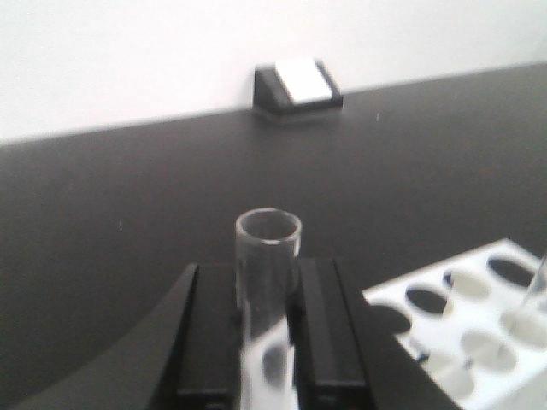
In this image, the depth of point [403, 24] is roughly 914 millimeters.
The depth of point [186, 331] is 88 millimeters.
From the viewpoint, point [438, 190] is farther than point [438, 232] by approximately 84 millimeters.
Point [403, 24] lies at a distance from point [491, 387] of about 877 millimeters.
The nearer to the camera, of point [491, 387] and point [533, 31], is point [491, 387].
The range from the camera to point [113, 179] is 518 millimeters.
